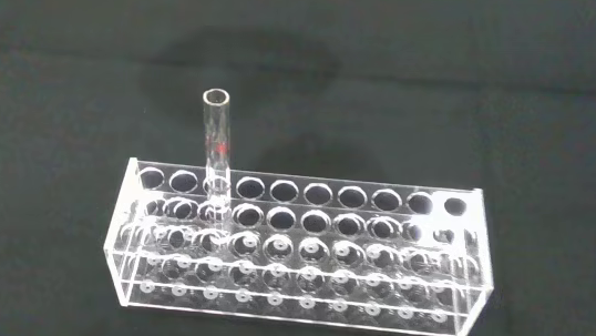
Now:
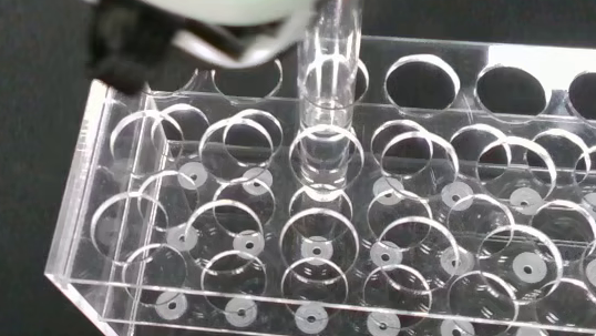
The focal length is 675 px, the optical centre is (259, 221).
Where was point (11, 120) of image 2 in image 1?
[72, 206]
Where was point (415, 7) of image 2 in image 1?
[272, 160]
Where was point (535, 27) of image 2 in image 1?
[327, 171]
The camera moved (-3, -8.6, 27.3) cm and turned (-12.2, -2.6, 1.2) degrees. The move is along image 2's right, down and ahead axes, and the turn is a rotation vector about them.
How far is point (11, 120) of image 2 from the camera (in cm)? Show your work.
In image 1: (72, 206)
Lens distortion: small
With the camera's turn undone = (72, 206) rotated by (12.2, 2.6, -1.2) degrees = (98, 64)
Parallax in x = 98 − 11 = 87 px
Pixels from centre = 98 − 259 = -161 px
Depth = (focal length × move right − pixels from centre × move ahead) ÷ parallax = (675 × (-3) − (-161) × 27.3) ÷ 87 = (-2025 − (-4395.3)) ÷ 87 = 2370.3 ÷ 87 = 27.2 cm
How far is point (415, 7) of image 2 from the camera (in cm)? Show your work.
In image 1: (272, 160)
Lens distortion: small
With the camera's turn undone = (272, 160) rotated by (12.2, 2.6, -1.2) degrees = (301, 9)
Parallax in x = 301 − 415 = -114 px
Pixels from centre = 301 − 259 = 42 px
Depth = (focal length × move right − pixels from centre × move ahead) ÷ parallax = (675 × (-3) − 42 × 27.3) ÷ (-114) = (-2025 − 1146.6) ÷ (-114) = -3171.6 ÷ (-114) = 27.8 cm
